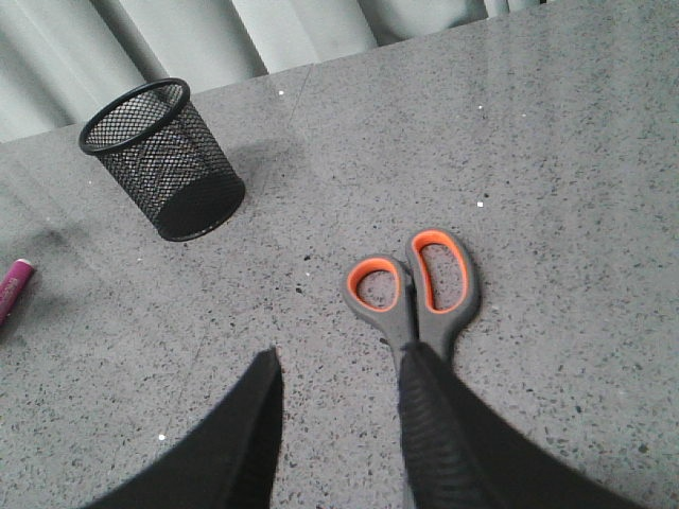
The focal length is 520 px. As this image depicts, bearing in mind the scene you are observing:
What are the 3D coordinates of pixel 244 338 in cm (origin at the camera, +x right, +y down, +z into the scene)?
(-6.1, 5.9, 32.2)

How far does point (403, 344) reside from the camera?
267mm

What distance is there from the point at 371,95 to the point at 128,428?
0.336 meters

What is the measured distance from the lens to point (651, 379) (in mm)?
224

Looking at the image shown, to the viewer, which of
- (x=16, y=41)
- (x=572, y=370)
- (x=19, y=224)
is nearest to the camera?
(x=572, y=370)

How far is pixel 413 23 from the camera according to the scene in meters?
0.574

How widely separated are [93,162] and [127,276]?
0.236 meters

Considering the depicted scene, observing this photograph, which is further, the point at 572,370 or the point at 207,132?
the point at 207,132

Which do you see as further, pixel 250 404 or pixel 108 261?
pixel 108 261

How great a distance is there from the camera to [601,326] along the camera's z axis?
9.77 inches

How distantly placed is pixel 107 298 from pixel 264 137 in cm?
20.2

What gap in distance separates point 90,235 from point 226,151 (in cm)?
14.6

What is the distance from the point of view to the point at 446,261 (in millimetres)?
311

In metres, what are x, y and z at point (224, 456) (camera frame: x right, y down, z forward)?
(-0.017, 0.030, 0.073)

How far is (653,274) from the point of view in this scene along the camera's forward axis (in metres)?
0.258

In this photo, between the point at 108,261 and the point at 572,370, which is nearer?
the point at 572,370

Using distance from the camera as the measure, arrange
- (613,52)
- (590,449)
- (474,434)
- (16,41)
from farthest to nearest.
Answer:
(16,41), (613,52), (590,449), (474,434)

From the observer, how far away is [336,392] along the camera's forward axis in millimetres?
273

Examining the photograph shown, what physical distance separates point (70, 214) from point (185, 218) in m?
0.175

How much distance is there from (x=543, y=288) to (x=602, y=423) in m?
0.075

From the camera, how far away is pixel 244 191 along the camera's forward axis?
441 millimetres

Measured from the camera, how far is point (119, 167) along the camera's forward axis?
1.240 ft

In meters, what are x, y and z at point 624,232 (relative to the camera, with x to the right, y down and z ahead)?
(0.150, -0.006, 0.280)
